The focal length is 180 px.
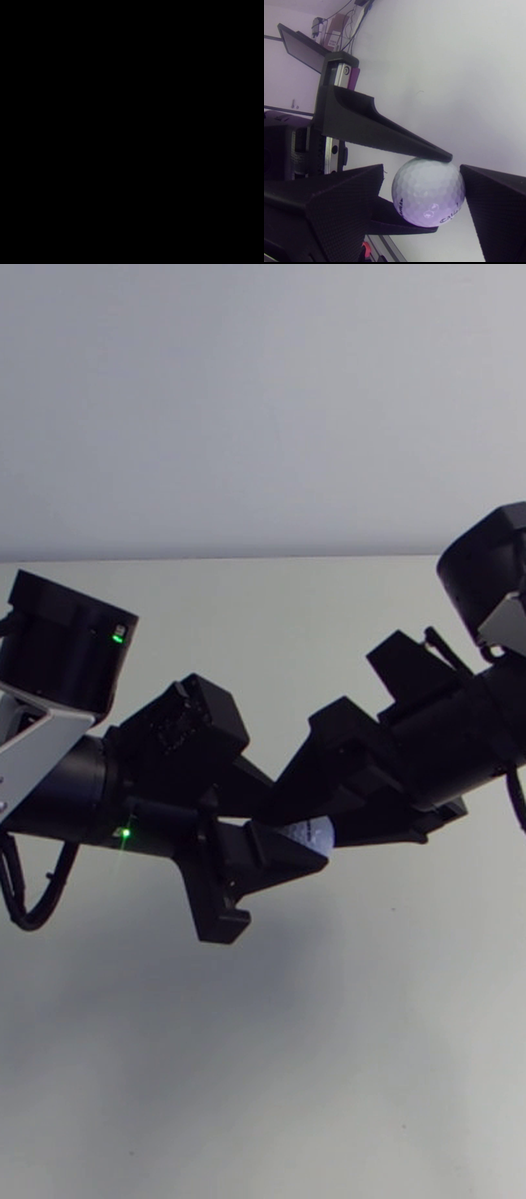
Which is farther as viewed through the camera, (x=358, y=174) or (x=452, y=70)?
(x=452, y=70)

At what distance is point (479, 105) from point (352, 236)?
0.670 ft

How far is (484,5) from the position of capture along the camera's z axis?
0.205 metres

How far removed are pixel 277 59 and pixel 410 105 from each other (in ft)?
8.643

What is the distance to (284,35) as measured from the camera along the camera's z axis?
0.733 meters

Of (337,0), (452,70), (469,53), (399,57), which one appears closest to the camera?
(469,53)

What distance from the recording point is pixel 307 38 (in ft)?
2.411

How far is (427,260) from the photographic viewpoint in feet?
0.846

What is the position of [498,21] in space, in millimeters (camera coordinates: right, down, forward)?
(138, -153, 187)

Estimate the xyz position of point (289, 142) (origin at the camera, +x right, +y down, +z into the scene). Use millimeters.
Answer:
(-76, 9, 113)

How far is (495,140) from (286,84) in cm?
275.8

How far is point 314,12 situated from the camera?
1.845m

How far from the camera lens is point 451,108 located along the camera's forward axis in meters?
0.253

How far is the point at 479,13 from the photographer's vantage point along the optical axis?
0.706ft

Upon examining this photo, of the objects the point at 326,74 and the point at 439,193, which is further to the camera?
the point at 326,74

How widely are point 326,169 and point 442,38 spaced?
28.0 centimetres

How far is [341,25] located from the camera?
184.2 centimetres

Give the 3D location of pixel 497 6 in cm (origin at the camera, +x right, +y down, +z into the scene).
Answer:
(14.2, -18.3, 18.6)

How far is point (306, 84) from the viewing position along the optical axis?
2.358 meters

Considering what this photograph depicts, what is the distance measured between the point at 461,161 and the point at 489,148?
46 mm

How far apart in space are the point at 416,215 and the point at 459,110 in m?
0.184

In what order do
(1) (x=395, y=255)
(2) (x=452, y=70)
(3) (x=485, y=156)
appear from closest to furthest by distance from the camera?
(3) (x=485, y=156) < (2) (x=452, y=70) < (1) (x=395, y=255)

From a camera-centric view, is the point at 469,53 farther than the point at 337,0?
No
